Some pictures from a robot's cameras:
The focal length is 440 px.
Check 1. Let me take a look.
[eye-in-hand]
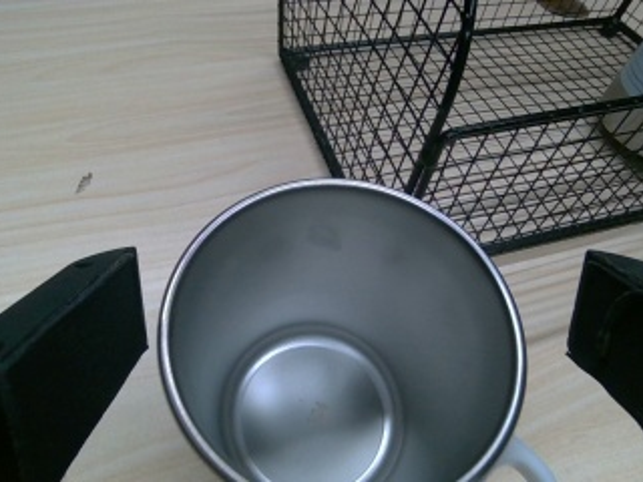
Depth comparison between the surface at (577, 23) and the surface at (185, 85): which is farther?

surface at (577, 23)

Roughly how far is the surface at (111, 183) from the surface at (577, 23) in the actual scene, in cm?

41.4

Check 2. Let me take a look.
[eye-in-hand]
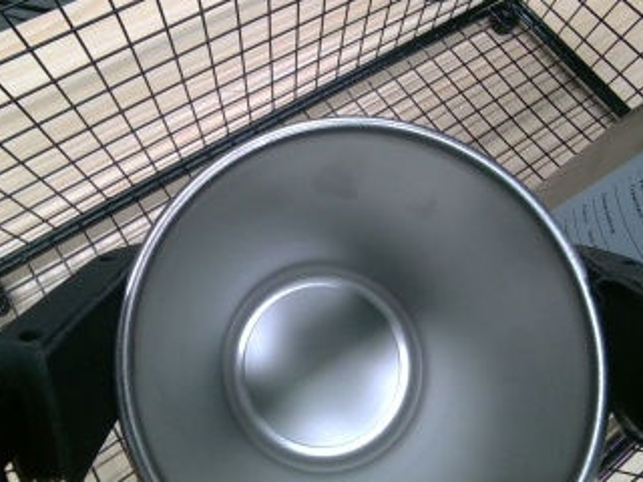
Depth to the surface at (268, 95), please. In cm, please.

22.0

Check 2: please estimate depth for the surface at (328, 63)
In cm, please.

22.8

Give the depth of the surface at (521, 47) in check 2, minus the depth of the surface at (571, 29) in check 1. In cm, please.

-15.2

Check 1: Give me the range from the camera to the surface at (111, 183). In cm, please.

25.0

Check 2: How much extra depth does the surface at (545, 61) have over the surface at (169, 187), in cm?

3.9

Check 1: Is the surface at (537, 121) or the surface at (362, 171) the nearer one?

surface at (537, 121)

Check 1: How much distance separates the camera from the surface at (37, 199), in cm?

23.9

